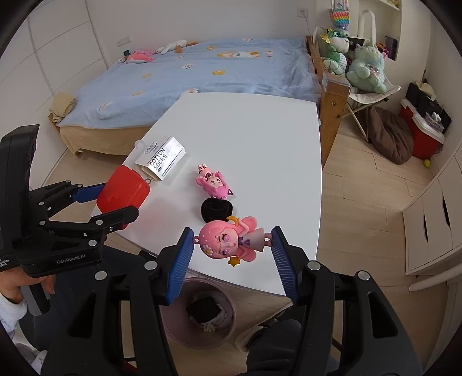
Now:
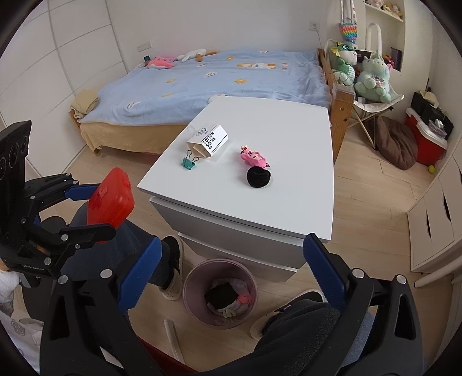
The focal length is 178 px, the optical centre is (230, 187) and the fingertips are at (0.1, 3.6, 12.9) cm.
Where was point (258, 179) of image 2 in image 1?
[215, 217]
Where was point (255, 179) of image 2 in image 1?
[211, 216]
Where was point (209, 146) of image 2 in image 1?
[158, 168]
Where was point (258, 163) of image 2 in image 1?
[216, 192]
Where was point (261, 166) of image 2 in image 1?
[219, 196]
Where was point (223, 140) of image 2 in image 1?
[178, 156]
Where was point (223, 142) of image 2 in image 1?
[177, 159]
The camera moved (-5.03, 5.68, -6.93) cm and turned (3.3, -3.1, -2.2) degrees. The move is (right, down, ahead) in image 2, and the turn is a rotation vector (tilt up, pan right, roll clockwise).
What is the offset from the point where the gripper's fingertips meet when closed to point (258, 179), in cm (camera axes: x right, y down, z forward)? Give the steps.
In image 1: (215, 217)
Lens distortion: small
Corrected for the turn = (215, 217) rotated by (-3.3, 3.1, 2.2) degrees = (223, 227)
Disparity in y = 227 - 179 = 48 px
Pixels from centre = 227 - 187 = 40 px
Depth = (focal length · move down - pixels from centre · move ahead) / disparity = (178 · 5.68 - 40 · (-6.93)) / 48 = (1011.04 - (-277.2)) / 48 = 1288.24 / 48 = 26.8 cm
Right of the camera = (x - centre x) · depth / focal length = (258 - 230) · 26.8 / 178 = 4.2 cm
Down from the camera = (y - centre y) · depth / focal length = (179 - 187) · 26.8 / 178 = -1.2 cm
Offset = (right, down, depth) - fingertips = (4.2, -1.2, 26.8) - (0.1, 3.6, 12.9) = (4.1, -4.8, 13.9) cm
Would closing now pinch that exact spot? no
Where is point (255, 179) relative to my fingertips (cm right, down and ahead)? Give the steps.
In image 1: (211, 216)
Lens distortion: small
Corrected for the turn = (211, 216) rotated by (-3.3, 3.1, 2.2) degrees = (219, 226)
Disparity in y = 226 - 179 = 47 px
Pixels from centre = 226 - 187 = 39 px
Depth = (focal length · move down - pixels from centre · move ahead) / disparity = (178 · 5.68 - 39 · (-6.93)) / 47 = (1011.04 - (-270.27)) / 47 = 1281.31 / 47 = 27.3 cm
Right of the camera = (x - centre x) · depth / focal length = (255 - 230) · 27.3 / 178 = 3.8 cm
Down from the camera = (y - centre y) · depth / focal length = (179 - 187) · 27.3 / 178 = -1.2 cm
Offset = (right, down, depth) - fingertips = (3.8, -1.2, 27.3) - (0.1, 3.6, 12.9) = (3.7, -4.8, 14.4) cm
Would closing now pinch that exact spot? no
